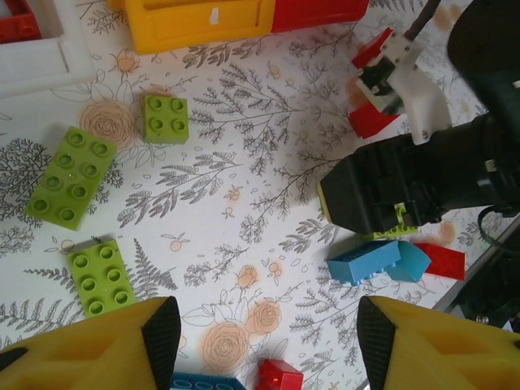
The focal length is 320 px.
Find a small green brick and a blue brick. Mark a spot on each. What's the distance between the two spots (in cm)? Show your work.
Small green brick: at (69, 183), depth ≈ 20.4 cm
Blue brick: at (409, 270), depth ≈ 31.1 cm
Difference in the image plane ≈ 28.3 cm
Depth difference = 31.1 − 20.4 = 10.7 cm
Distance = √(difference in the image plane² + depth difference²) = √(28.3² + 10.7²) = 30.3 cm
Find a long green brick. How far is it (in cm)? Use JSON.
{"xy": [100, 276], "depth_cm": 21.3}
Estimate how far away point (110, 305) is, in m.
0.21
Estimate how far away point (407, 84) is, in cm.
21.3
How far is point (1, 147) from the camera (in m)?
0.21
